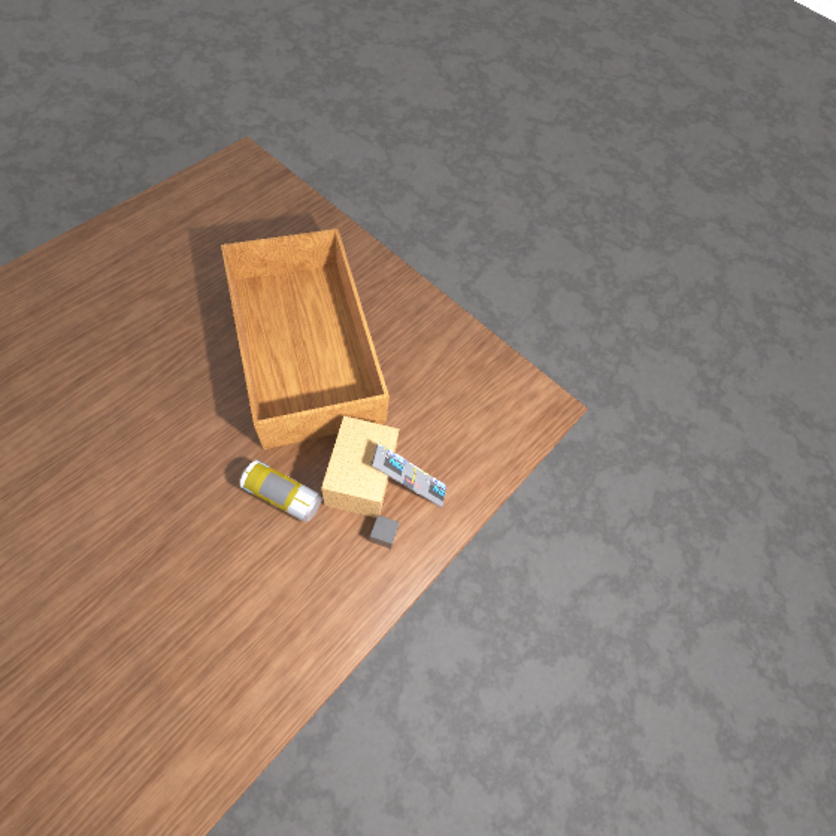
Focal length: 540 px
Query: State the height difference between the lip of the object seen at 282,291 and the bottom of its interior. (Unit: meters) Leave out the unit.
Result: 0.097
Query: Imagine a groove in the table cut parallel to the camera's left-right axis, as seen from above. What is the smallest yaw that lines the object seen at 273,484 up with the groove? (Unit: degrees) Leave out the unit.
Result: 27
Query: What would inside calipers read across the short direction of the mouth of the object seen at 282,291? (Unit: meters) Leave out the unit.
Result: 0.216
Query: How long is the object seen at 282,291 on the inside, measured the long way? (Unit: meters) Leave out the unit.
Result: 0.382
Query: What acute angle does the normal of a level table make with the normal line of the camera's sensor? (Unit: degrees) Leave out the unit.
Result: 27
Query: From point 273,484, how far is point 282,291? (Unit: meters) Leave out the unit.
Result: 0.441
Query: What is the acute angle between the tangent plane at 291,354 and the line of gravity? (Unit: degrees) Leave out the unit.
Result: 90
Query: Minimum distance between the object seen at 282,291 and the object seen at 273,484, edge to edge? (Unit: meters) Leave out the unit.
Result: 0.033
